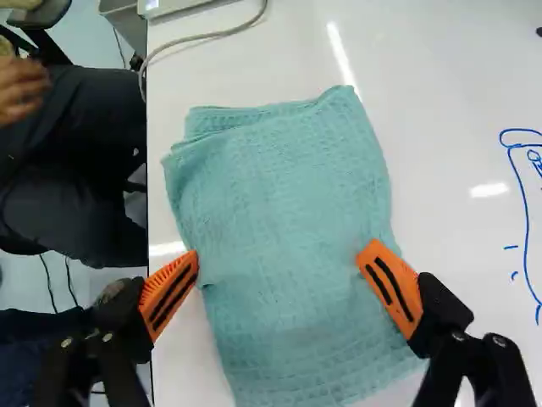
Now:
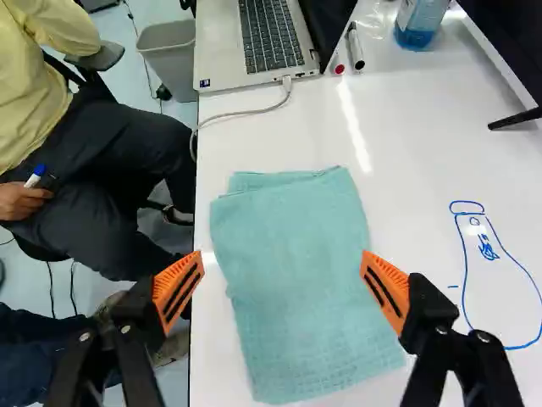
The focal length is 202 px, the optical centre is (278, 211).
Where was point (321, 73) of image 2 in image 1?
out of view
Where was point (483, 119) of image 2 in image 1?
out of view
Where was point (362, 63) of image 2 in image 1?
out of view
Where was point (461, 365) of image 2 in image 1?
on the gripper
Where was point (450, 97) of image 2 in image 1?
out of view
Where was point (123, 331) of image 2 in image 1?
on the gripper
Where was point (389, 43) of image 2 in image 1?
out of view
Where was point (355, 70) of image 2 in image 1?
out of view
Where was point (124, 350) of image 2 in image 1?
on the gripper
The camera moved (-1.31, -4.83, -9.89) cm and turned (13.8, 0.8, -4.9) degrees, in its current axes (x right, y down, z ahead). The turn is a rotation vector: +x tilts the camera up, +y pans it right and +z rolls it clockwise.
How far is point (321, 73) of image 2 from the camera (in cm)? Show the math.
Same point in image 1: out of view, so can't triangulate
Depth by eye ≈ 35.3 cm
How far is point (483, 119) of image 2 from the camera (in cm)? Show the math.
Same point in image 1: out of view, so can't triangulate
Depth by eye ≈ 30.4 cm
